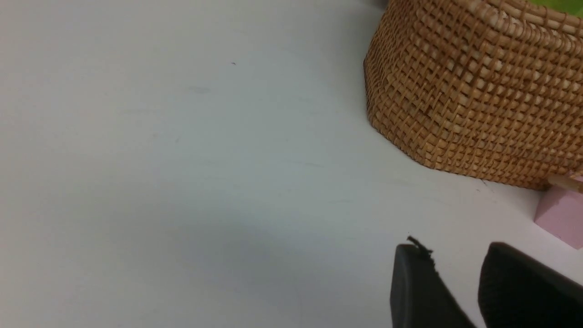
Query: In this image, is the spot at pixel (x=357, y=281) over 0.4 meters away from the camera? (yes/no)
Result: no
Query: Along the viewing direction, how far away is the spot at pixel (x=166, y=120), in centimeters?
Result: 27.2 centimeters
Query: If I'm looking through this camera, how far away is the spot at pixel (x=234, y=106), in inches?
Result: 11.8 inches
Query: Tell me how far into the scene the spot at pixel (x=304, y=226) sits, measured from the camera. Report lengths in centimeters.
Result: 24.1 centimeters
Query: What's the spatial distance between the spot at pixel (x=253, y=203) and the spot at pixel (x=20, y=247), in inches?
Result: 4.6 inches
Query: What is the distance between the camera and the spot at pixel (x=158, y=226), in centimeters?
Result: 21.6 centimeters
